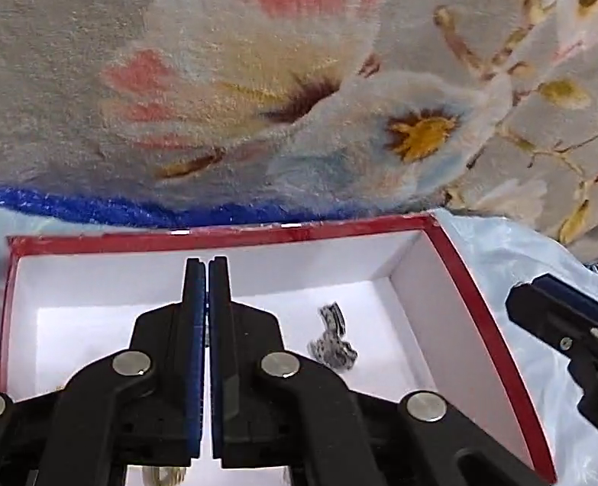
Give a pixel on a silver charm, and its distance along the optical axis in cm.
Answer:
[333, 336], 38.2 cm

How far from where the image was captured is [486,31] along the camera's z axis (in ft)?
0.996

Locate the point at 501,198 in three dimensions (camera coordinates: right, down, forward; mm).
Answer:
(243, -42, 524)

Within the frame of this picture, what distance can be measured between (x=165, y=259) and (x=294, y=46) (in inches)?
6.63

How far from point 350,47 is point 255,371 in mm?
260

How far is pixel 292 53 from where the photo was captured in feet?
0.931

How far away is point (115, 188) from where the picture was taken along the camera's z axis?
14.07 inches

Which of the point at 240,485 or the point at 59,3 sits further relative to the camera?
the point at 240,485

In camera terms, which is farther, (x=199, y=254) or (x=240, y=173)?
(x=240, y=173)

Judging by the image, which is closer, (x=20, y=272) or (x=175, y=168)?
(x=20, y=272)

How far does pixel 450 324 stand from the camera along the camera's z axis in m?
0.372

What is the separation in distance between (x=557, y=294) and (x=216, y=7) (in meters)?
0.236

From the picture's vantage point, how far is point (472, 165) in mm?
472

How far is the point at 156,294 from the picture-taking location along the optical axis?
35.1 centimetres

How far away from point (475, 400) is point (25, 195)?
1.299 ft

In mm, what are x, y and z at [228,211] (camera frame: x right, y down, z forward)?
(-63, -28, 418)

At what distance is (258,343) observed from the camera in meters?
0.094

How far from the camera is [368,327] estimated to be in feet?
1.341
